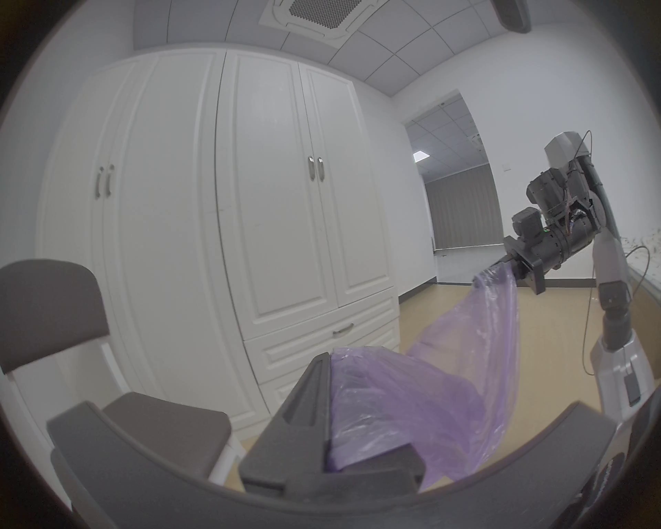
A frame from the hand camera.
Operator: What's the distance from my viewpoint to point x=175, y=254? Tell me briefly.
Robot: Depth: 0.433 m.
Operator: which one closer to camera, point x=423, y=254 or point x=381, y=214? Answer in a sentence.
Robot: It looks like point x=381, y=214 is nearer.
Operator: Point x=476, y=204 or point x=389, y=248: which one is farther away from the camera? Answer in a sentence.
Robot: Point x=476, y=204 is more distant.
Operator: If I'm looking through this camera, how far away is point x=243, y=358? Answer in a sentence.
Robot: It's roughly 0.535 m from the lens.
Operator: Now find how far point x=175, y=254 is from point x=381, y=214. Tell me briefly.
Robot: roughly 0.913 m
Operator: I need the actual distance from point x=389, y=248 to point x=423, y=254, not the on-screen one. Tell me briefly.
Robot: 1.552 m or so.
